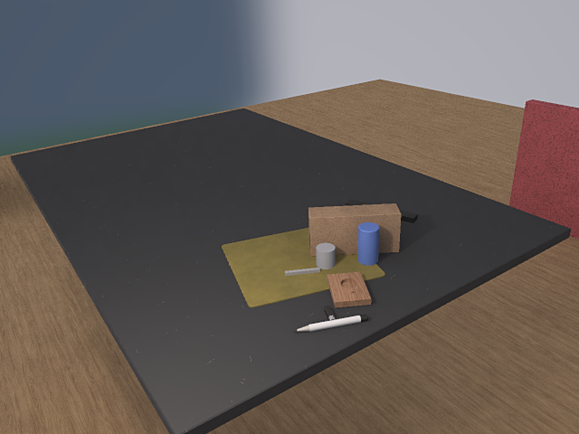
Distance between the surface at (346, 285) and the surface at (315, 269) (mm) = 87
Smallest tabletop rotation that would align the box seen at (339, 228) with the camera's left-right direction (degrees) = 1
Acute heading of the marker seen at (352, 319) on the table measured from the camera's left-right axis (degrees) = 13
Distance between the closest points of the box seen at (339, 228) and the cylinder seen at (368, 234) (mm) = 7
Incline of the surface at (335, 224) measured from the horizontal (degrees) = 90
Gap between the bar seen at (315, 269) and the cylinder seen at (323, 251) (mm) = 7
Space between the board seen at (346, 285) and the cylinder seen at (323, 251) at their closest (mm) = 42
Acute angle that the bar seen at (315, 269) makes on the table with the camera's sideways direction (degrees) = 7
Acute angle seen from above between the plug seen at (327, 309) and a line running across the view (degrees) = 77
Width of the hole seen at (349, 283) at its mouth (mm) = 36
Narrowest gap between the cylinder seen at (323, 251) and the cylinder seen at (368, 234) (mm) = 52
